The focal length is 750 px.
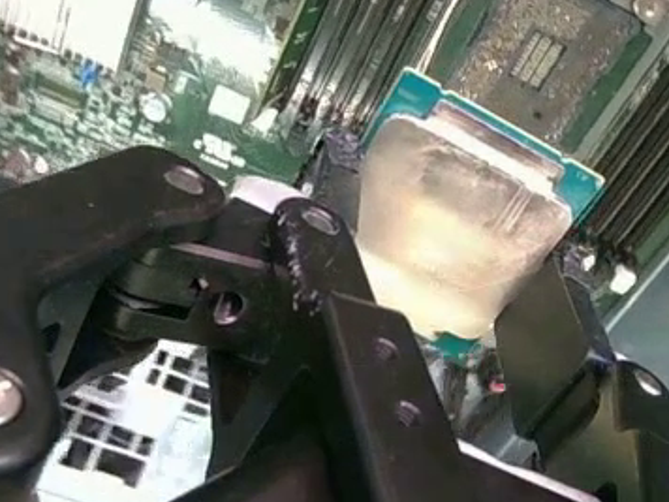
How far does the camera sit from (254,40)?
27.7 centimetres

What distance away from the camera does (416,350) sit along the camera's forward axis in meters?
0.089

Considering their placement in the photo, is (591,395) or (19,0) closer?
(591,395)

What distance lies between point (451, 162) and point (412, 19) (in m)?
0.143

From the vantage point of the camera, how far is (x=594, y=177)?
0.457 feet

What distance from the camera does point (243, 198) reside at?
4.78 inches

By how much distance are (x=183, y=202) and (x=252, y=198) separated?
0.070 feet

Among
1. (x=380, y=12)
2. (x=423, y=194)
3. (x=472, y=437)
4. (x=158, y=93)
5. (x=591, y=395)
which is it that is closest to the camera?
(x=591, y=395)

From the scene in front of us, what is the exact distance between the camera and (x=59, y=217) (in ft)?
0.286

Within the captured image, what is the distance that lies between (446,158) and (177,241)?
0.057 meters

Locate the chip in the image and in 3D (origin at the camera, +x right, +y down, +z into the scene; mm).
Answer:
[457, 220], at (24, -6, 143)

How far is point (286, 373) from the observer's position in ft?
0.309

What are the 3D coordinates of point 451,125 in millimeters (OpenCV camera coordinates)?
(22, -23, 136)

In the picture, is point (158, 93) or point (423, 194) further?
point (158, 93)

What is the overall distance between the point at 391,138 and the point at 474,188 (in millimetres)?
18

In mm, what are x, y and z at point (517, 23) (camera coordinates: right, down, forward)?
(64, -80, 259)

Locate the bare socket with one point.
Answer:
(549, 49)

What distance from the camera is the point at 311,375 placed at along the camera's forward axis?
0.288ft

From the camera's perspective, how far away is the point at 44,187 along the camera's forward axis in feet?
0.298
